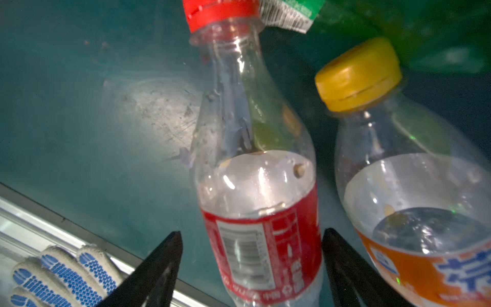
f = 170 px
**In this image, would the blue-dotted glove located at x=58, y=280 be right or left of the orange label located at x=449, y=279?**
left

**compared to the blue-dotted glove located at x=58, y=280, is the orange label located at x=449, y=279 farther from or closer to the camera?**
closer

